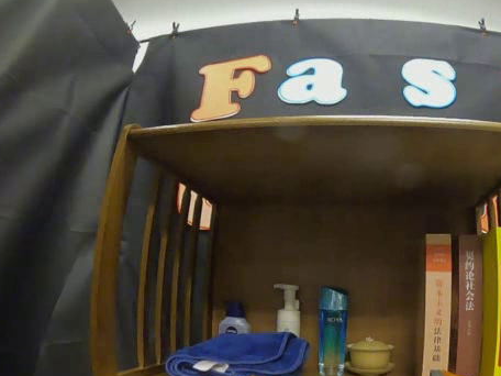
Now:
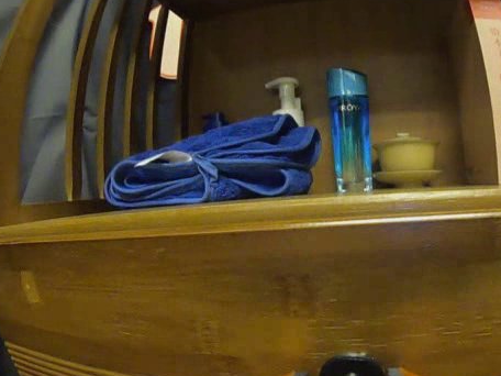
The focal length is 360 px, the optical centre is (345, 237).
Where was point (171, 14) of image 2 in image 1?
[204, 200]
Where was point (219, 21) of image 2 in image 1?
[241, 209]
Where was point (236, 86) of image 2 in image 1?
[251, 272]
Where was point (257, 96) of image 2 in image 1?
[268, 289]
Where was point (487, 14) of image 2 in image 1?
[436, 267]
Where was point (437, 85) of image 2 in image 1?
[402, 292]
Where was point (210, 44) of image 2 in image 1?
[233, 231]
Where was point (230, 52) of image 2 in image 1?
[250, 247]
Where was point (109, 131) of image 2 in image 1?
[164, 321]
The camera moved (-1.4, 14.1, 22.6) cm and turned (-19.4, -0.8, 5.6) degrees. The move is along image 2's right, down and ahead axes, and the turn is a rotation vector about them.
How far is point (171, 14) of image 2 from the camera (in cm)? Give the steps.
In image 1: (204, 200)
Lens distortion: too large to triangulate
Estimated depth ~ 42.5 cm
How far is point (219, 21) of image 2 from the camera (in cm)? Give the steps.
In image 1: (241, 209)
Lens distortion: too large to triangulate
Estimated depth ~ 48.6 cm
